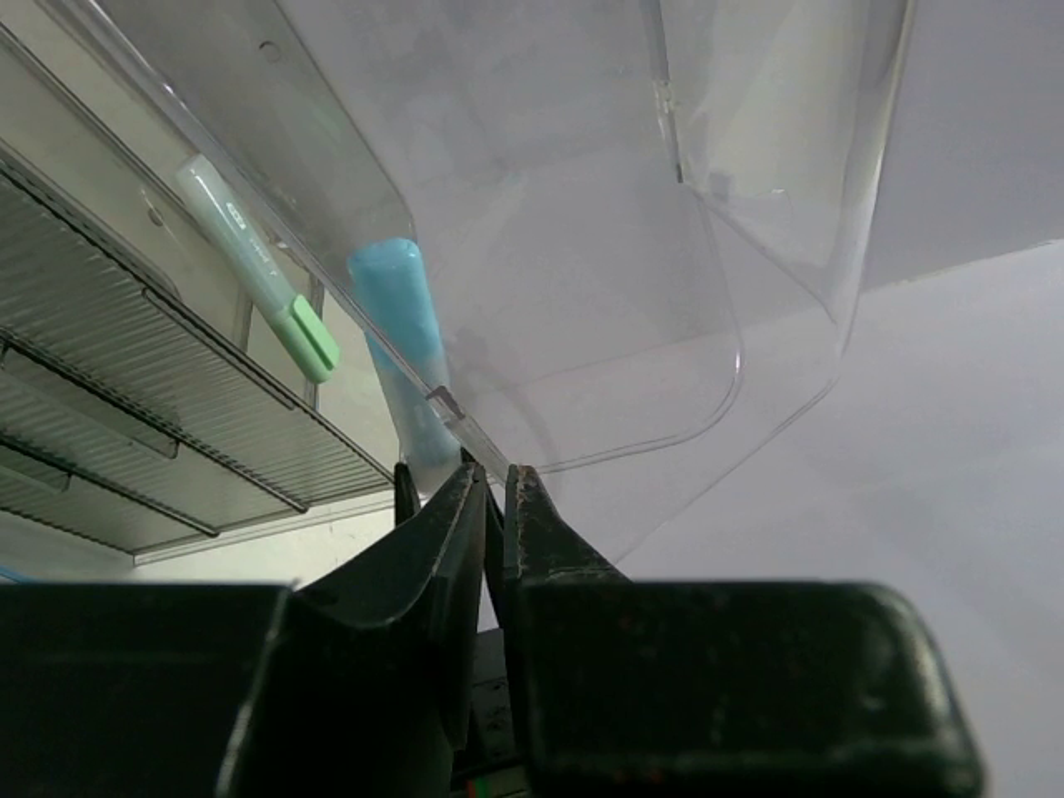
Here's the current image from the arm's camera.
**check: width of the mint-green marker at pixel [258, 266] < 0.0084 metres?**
no

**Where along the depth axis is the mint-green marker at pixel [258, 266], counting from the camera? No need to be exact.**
12 inches.

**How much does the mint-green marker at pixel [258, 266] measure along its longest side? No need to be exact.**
4 inches, roughly.

